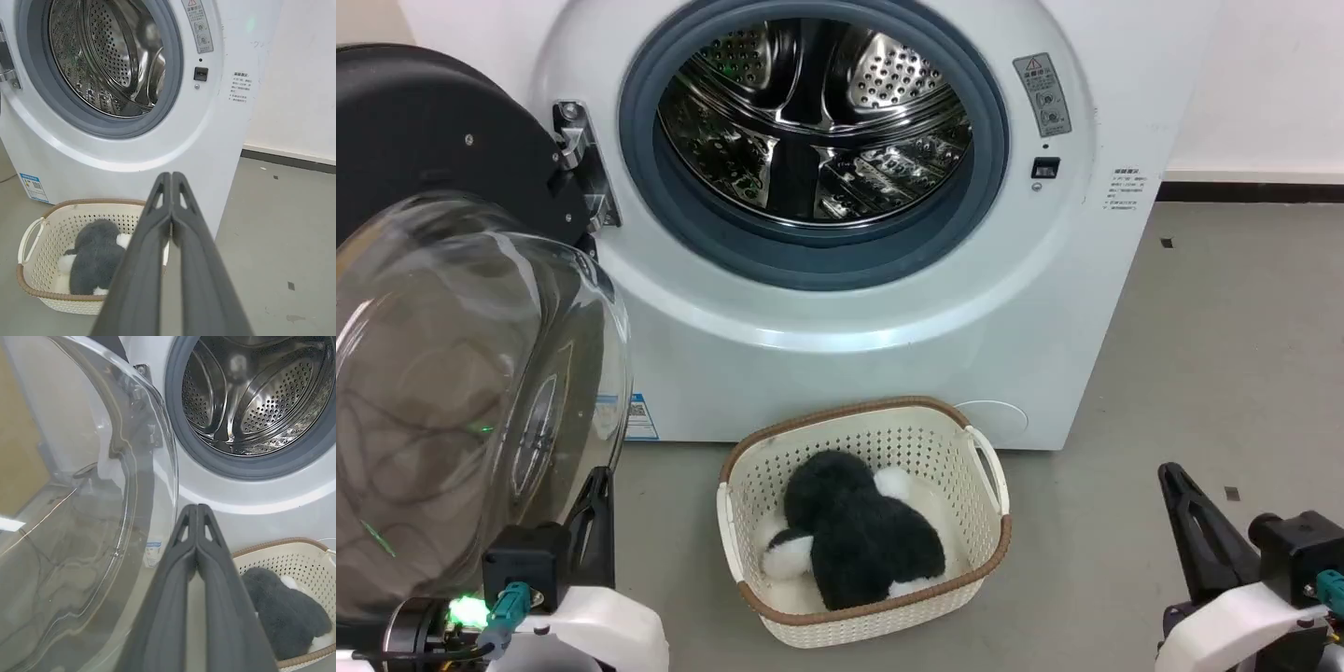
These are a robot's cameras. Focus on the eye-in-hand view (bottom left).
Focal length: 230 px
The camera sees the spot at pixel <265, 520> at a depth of 20.4 in.
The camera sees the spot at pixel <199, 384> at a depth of 28.4 in.
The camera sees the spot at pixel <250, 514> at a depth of 20.3 in.
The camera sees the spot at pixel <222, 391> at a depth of 28.3 in.
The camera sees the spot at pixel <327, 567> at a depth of 19.6 in.
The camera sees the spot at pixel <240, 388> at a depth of 27.7 in.
